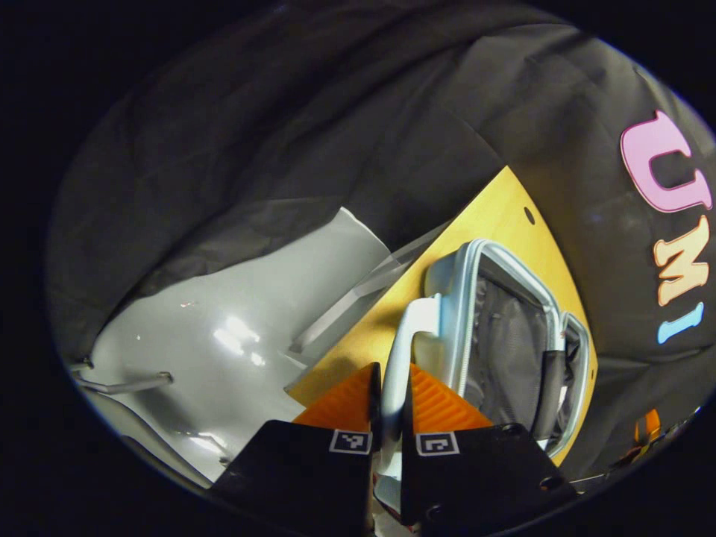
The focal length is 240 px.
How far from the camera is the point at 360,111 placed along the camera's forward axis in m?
0.471

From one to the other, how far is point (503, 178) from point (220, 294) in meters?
0.983

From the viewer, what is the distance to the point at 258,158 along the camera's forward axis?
0.445m

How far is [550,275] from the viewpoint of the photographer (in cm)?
44.4

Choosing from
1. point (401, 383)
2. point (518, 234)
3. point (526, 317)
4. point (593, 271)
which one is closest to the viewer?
point (401, 383)

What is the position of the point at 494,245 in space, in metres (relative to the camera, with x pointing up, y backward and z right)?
(0.024, -0.186, 0.119)

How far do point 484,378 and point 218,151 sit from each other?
528 mm

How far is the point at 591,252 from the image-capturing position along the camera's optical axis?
0.463 meters

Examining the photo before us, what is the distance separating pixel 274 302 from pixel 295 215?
0.366 metres

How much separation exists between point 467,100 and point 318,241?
805mm

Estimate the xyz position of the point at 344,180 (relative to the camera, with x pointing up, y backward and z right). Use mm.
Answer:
(326, -733, -51)

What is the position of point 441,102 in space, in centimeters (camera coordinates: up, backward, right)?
(52.2, -47.6, 20.1)

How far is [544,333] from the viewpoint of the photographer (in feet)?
0.771

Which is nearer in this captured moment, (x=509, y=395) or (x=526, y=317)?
(x=509, y=395)

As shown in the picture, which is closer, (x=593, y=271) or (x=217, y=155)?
(x=217, y=155)

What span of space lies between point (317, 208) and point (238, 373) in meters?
0.729

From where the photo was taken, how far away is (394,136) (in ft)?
2.005

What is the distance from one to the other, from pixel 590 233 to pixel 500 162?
0.366 meters

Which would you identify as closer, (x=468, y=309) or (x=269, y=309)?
(x=468, y=309)

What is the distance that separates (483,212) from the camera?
0.353 m

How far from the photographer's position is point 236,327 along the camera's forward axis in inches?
30.24

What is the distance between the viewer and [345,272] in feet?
3.301

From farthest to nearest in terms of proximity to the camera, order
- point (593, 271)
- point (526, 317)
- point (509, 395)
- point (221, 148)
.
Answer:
1. point (593, 271)
2. point (221, 148)
3. point (526, 317)
4. point (509, 395)
